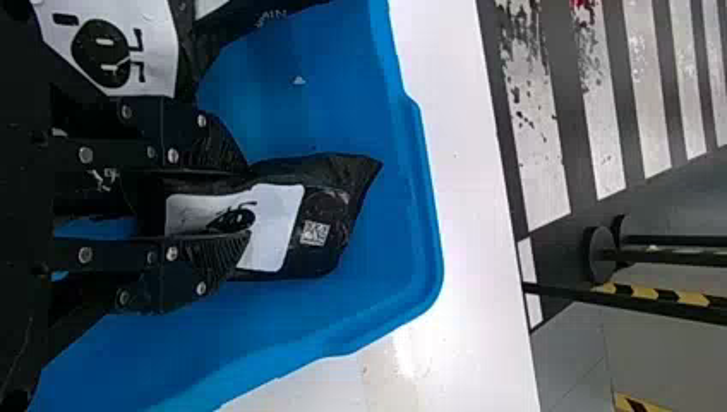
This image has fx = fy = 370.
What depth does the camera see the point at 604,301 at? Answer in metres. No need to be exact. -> Maybe 1.33 m.
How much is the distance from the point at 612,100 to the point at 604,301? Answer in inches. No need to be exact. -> Looks like 61 in.
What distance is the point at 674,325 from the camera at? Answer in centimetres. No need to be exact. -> Around 180 cm.
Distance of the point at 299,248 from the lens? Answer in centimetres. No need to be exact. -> Its depth is about 21 cm.
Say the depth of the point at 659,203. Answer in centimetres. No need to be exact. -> It's about 268 cm away.
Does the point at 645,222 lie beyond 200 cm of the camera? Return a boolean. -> true
